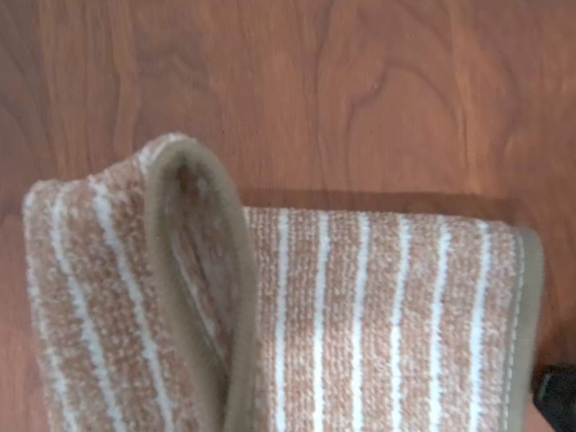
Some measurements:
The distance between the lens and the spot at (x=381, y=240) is 15.9cm.
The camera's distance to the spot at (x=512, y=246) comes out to 16.0cm.
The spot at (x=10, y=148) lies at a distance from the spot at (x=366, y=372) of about 14.8cm.
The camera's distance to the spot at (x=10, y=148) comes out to 15.2cm.
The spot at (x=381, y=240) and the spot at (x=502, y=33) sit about 8.0cm from each other.
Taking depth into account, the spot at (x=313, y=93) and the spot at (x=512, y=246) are 8.5cm apart.
